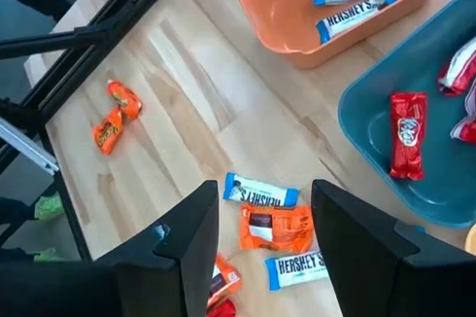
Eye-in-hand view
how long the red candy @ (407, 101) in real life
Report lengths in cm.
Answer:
Roughly 8.7 cm at its longest.
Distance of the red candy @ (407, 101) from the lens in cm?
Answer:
It's about 31.7 cm away.
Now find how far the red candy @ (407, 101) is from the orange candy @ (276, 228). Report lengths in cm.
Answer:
Approximately 19.1 cm.
